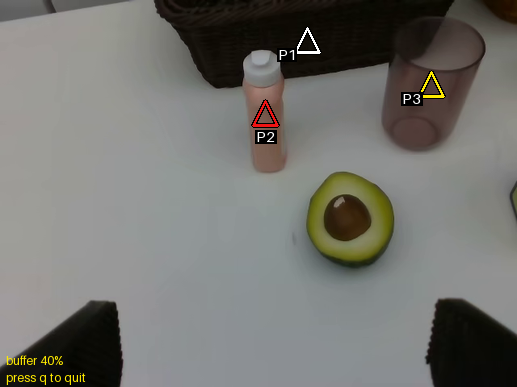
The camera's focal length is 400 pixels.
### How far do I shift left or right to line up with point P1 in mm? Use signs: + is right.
+56

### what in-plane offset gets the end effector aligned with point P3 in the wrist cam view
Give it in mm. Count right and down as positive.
[+151, -28]

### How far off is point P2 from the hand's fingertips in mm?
252

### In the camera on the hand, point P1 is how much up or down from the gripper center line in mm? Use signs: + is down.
-61

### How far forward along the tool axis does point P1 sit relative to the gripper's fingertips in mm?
376

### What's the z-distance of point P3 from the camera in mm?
354

